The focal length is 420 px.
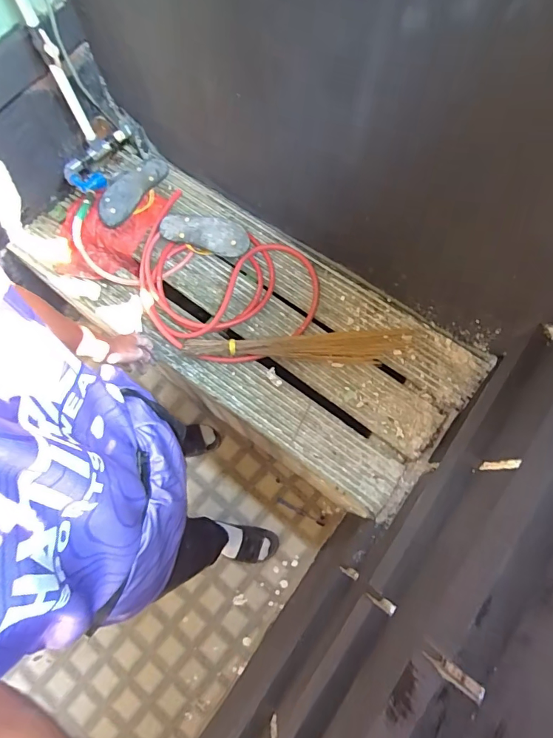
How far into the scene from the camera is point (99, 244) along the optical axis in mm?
1165

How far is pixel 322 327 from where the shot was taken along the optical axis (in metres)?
1.088

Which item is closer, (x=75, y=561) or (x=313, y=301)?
(x=75, y=561)

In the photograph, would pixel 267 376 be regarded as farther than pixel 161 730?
No

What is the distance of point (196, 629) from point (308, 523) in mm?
507

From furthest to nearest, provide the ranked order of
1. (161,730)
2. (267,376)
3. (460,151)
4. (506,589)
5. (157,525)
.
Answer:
(161,730), (267,376), (460,151), (157,525), (506,589)

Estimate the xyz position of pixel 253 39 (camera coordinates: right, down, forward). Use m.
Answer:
(-0.038, -0.553, 0.708)

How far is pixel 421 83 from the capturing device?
608mm

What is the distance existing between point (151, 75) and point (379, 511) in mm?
1100

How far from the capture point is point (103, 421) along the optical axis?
1.434 ft

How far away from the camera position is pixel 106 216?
114.6 centimetres

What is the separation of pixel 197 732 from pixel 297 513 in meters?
0.728

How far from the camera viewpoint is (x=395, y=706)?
17.67 inches

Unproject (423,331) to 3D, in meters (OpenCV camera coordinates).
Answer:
(0.371, -0.094, 1.067)

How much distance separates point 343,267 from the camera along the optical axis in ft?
3.596

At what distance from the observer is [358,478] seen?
100.1cm

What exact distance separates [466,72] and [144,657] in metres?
1.771

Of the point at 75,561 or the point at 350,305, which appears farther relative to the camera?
the point at 350,305

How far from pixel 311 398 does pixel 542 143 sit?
667 mm

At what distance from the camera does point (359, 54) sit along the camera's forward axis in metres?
0.623

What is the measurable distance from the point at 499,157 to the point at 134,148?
96.6 centimetres

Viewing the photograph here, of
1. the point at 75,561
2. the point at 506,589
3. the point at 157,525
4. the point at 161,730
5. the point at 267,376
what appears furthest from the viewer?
the point at 161,730

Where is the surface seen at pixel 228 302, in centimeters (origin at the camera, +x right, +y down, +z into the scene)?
(-12.9, -17.8, 112.0)
